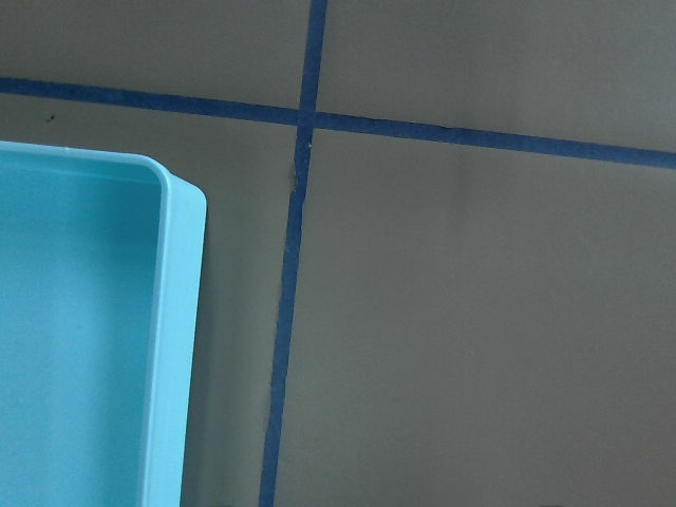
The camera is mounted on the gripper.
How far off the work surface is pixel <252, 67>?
Approx. 0.0 cm

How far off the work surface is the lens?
Approx. 32.3 cm

